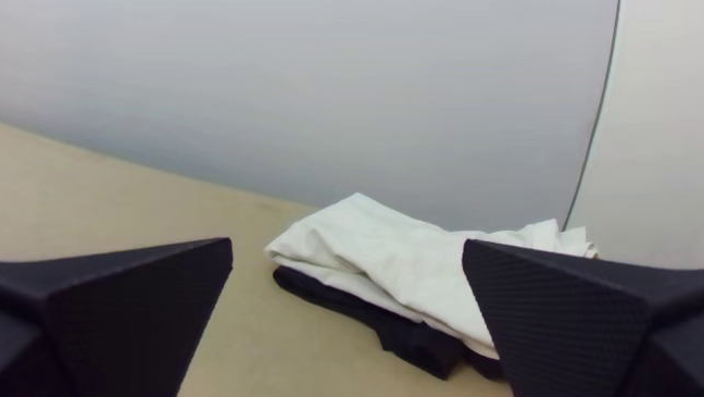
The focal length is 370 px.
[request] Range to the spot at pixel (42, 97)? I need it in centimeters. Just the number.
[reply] 52.1
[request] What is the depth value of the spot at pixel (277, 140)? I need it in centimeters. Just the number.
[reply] 60.4
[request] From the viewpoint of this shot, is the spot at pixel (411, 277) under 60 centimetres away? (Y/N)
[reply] Y
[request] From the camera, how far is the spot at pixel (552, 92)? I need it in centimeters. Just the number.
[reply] 62.2
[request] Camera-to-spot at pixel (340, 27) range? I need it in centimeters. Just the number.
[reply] 55.0
